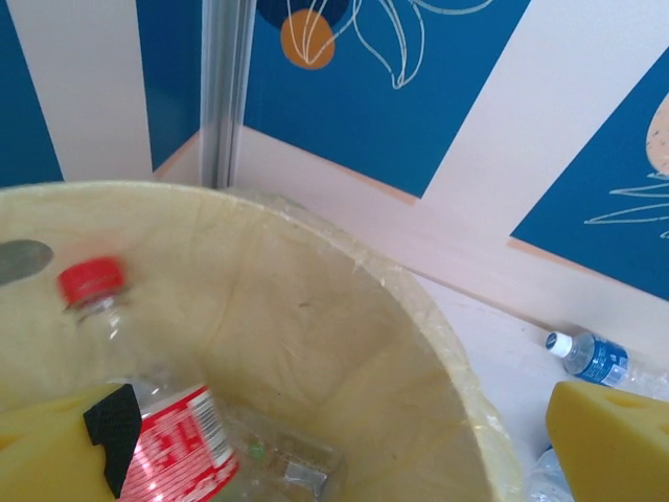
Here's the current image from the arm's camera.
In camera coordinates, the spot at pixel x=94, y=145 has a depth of 331 mm.
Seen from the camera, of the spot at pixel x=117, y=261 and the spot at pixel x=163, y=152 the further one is the spot at pixel x=163, y=152.
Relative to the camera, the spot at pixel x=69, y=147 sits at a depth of 304 mm.
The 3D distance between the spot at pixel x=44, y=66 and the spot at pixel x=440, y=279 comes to 520 mm.
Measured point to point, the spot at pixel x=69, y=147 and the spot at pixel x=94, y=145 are 28 mm apart.
